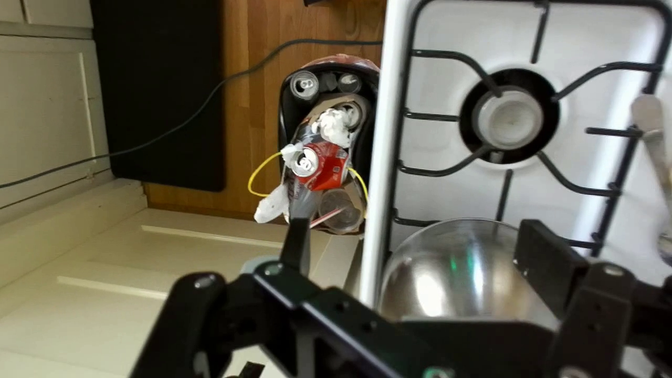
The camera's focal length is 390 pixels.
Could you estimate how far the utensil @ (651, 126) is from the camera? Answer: 36 centimeters
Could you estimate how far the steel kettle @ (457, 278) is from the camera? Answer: 34 centimeters
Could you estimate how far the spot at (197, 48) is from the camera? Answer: 146 centimeters
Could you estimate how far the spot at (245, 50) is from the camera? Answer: 145 centimeters
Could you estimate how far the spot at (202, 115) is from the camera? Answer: 155 centimeters
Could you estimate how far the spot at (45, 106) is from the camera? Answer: 137 centimeters
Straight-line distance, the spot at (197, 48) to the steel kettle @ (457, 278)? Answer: 143 centimeters
